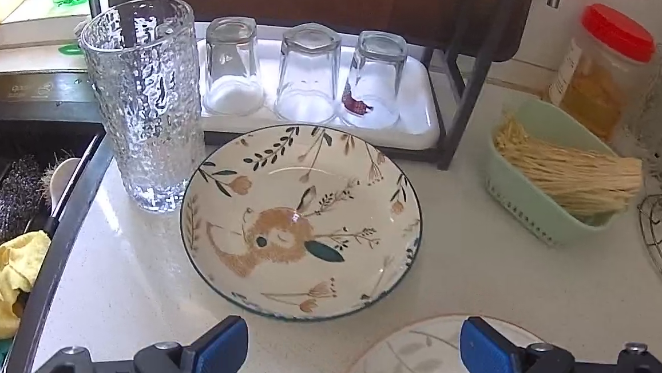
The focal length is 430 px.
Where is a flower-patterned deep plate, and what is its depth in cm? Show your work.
Pixel: (300, 222)
Edges: (181, 222), (421, 222)
Size in the image = 421 - 181 = 240 px
True size: about 17.9 cm
Distance = focal length * true size / size in the image = 430 * 17.9 / 240 = 32.1 cm
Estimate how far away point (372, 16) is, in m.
0.365
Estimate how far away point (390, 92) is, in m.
0.392
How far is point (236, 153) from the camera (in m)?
0.349
